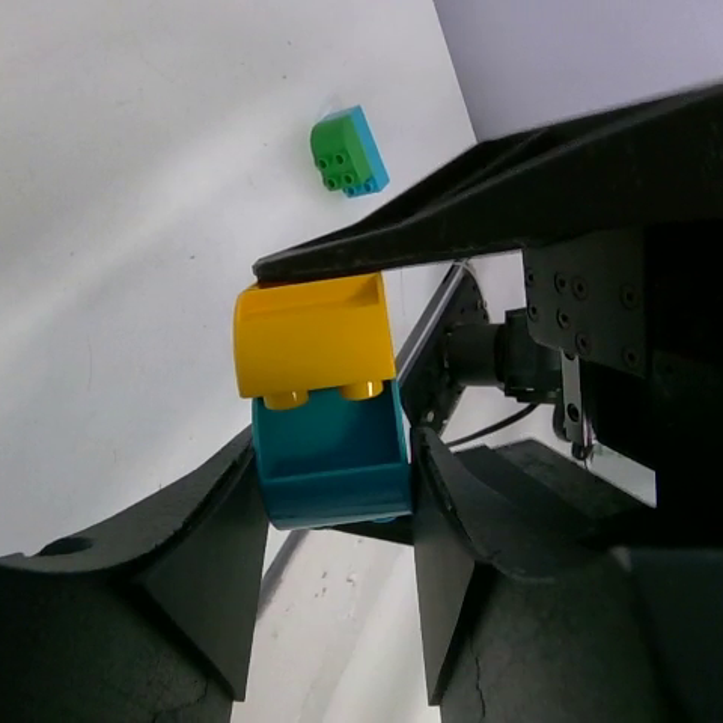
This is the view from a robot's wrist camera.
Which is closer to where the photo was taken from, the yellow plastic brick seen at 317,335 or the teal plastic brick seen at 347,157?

the yellow plastic brick

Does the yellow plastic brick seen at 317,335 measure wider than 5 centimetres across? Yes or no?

no

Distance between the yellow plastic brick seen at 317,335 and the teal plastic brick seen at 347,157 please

approximately 340 millimetres

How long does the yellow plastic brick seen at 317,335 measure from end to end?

approximately 34 millimetres

